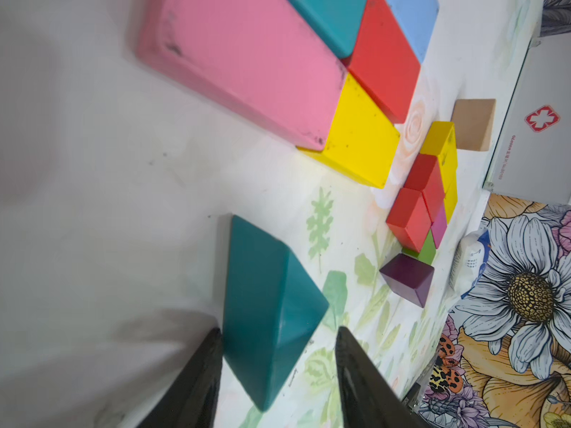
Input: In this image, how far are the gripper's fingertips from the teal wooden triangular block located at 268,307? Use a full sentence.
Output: The Euclidean distance from the gripper fingertips to the teal wooden triangular block located at 268,307 is 2.9 cm.
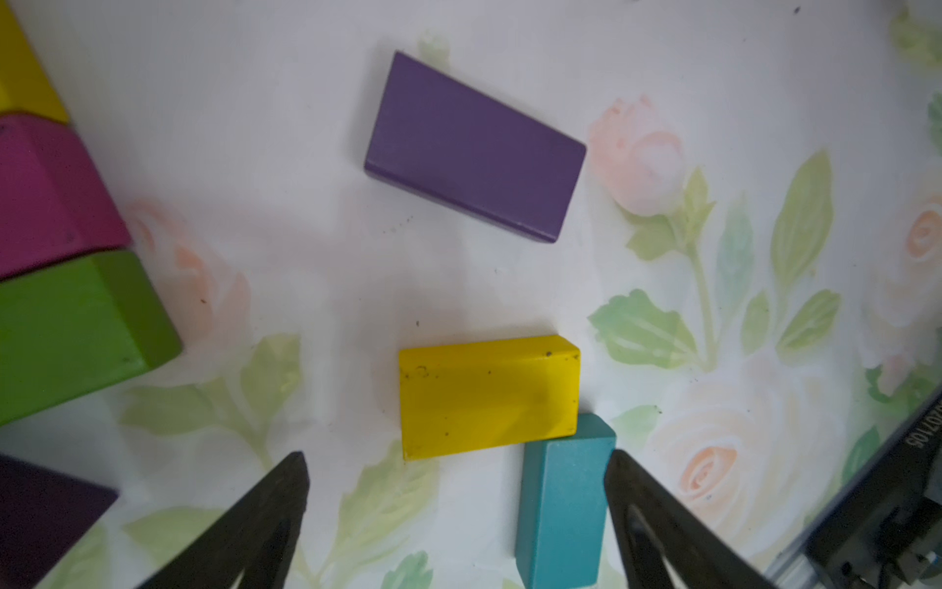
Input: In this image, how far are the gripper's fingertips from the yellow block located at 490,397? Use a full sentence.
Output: The Euclidean distance from the gripper fingertips to the yellow block located at 490,397 is 2.3 cm.
